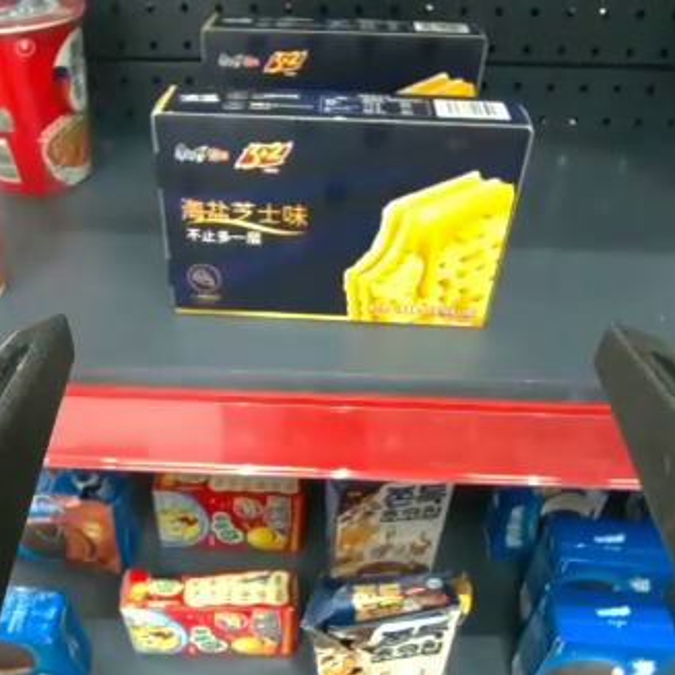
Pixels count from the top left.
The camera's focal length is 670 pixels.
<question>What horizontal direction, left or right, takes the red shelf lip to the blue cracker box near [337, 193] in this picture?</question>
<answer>right</answer>
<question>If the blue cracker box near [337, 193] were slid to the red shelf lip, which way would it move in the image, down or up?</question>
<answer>down</answer>
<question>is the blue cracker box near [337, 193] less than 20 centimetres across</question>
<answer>yep</answer>
